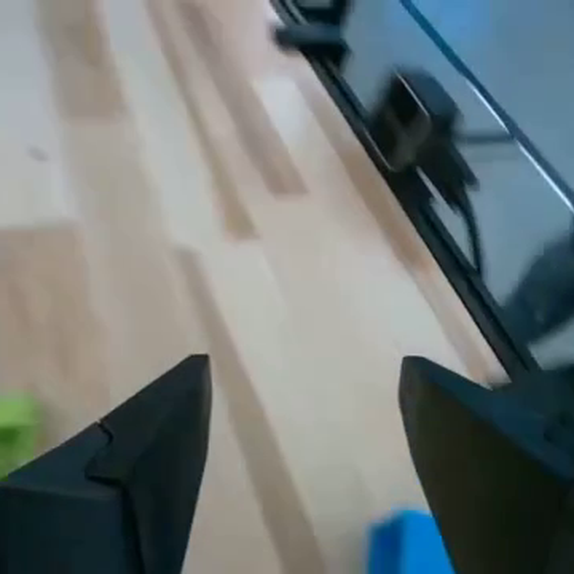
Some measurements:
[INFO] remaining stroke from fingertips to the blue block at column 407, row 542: 3.2 centimeters
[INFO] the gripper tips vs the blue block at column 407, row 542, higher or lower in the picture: higher
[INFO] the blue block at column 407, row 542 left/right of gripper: right
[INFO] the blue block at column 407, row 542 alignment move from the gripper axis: right by 3.5 centimeters, down by 7.8 centimeters
